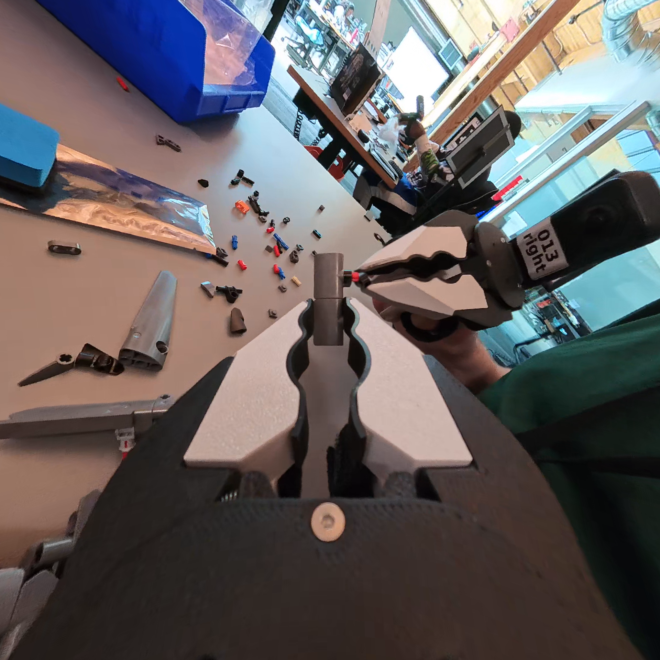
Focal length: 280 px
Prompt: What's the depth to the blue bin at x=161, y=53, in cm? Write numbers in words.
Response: Twenty-nine centimetres

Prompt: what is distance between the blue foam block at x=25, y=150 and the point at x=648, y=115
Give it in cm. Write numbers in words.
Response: Five hundred two centimetres

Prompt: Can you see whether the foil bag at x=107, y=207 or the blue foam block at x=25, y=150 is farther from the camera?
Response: The foil bag

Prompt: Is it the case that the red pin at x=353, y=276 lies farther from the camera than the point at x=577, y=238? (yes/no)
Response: No

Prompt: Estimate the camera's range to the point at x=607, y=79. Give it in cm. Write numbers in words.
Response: Three hundred thirty-five centimetres

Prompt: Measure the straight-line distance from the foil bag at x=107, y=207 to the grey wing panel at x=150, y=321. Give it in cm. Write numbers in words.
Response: Eleven centimetres

